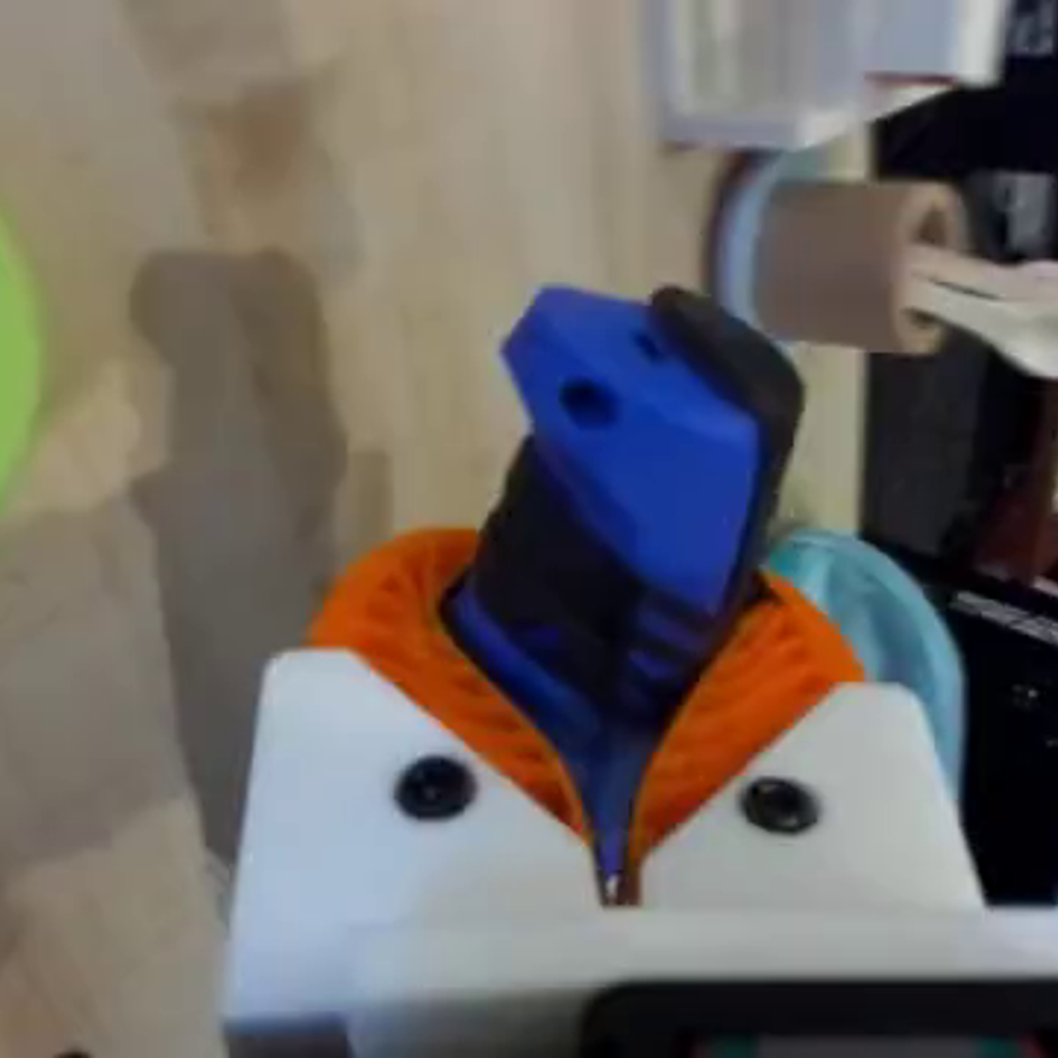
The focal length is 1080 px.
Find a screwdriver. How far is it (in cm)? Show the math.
Pixel: (627, 530)
Edge pixels: (481, 551), (738, 616)
Span in the image = sqrt((738 - 481)**2 + (616 - 551)**2) = 265 px
Real span ~ 4.1 cm
Distance from the camera = focal length * real span / span in the image = 1080 * 4.1 / 265 = 16.7 cm
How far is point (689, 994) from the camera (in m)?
0.101
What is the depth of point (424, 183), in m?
0.269
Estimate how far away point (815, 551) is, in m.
0.454
